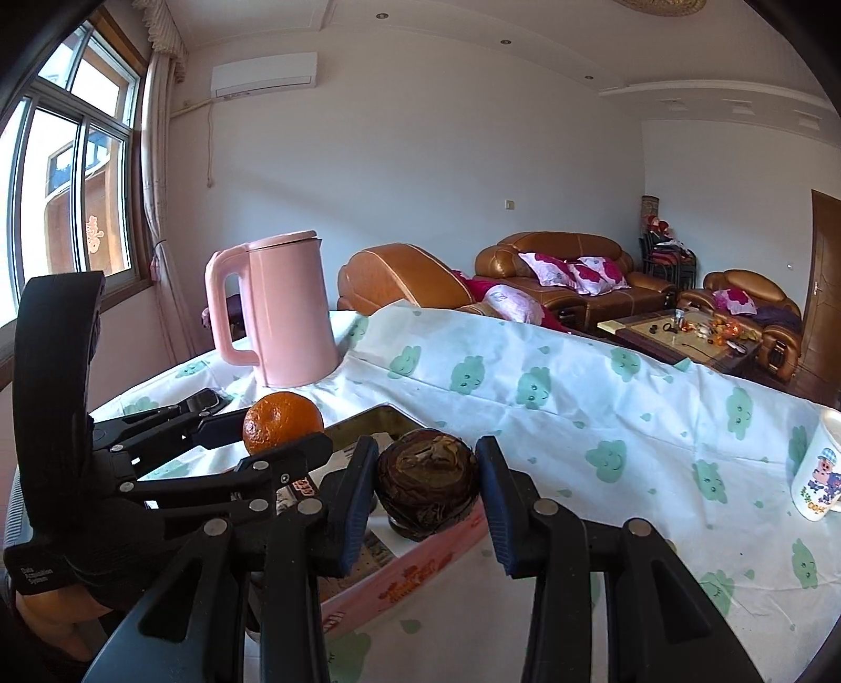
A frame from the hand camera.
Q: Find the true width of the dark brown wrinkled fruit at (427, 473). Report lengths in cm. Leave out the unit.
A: 3.5
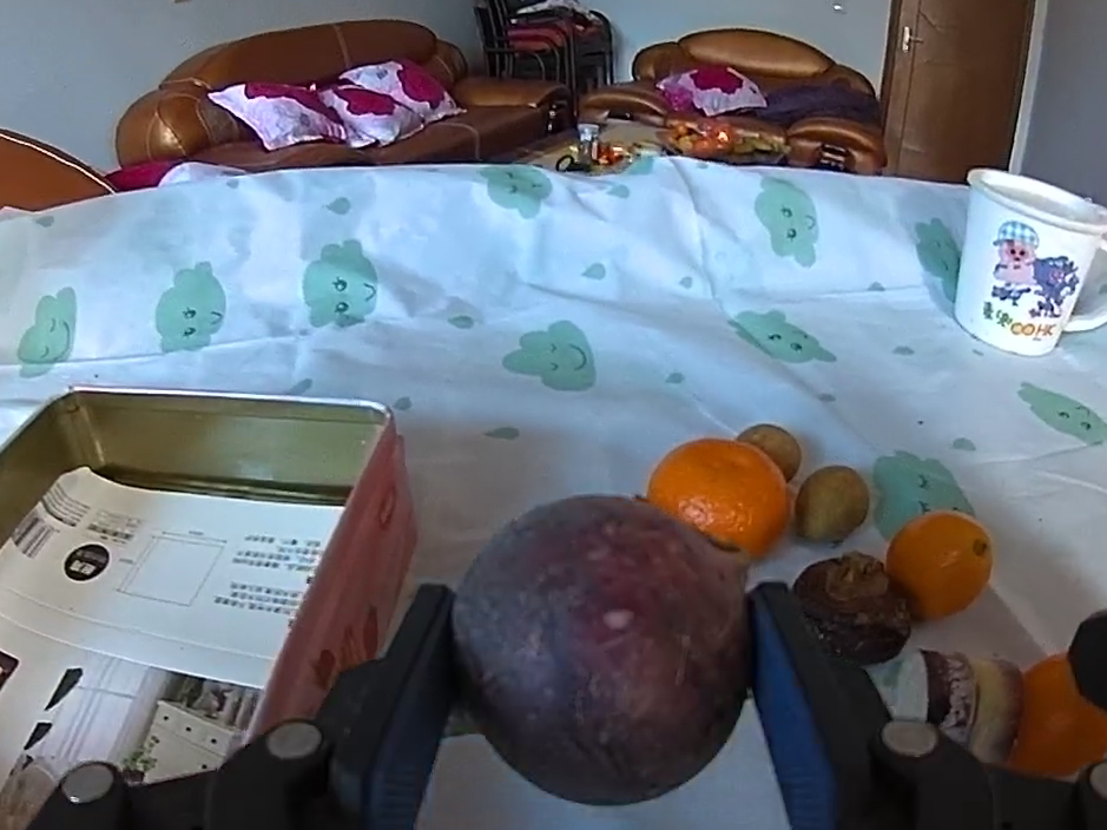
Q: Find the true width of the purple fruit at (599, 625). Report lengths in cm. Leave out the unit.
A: 4.3
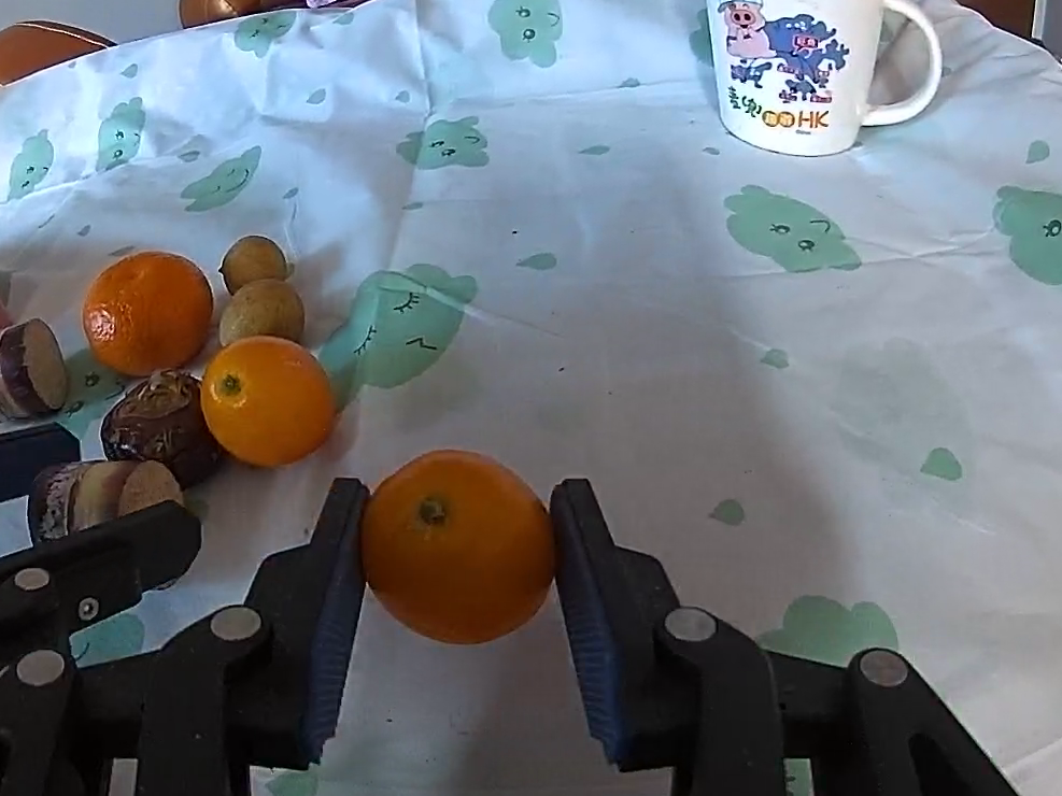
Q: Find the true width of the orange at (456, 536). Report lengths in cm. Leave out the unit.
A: 3.1
